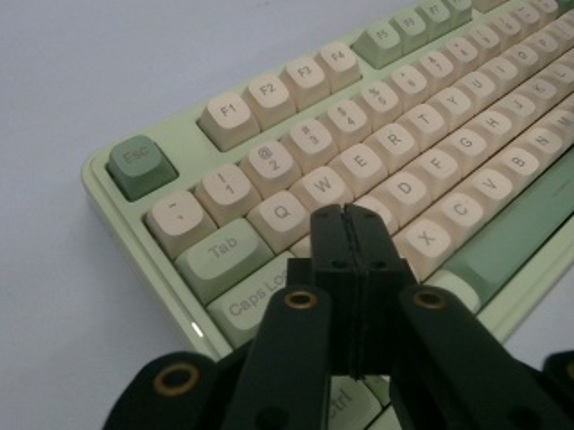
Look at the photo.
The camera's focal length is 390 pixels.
Of the spot at x=278, y=330 and the spot at x=86, y=153, the more distant from the viewpoint is the spot at x=86, y=153.
The estimated depth of the spot at x=174, y=264 from the camera is 12.9 cm.
The spot at x=447, y=366 is at a depth of 5.3 cm.
When the spot at x=377, y=51 and the spot at x=162, y=266 are compared by distance to the camera, the closer is the spot at x=162, y=266.
